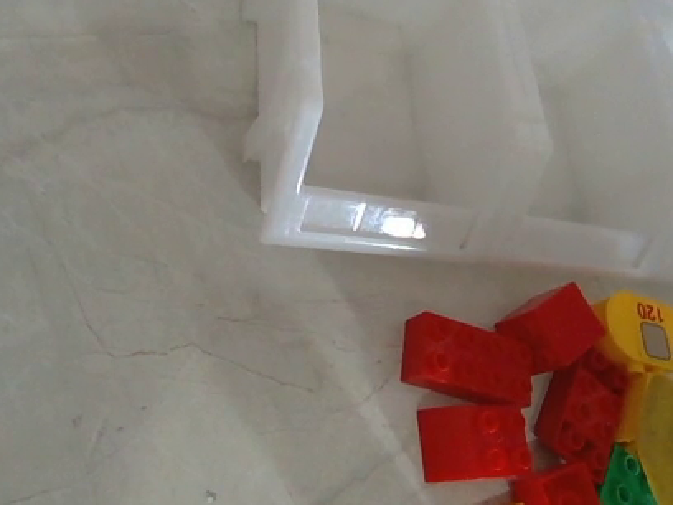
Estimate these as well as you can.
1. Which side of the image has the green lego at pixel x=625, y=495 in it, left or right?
Right
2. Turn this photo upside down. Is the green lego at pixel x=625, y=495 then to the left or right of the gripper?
Left
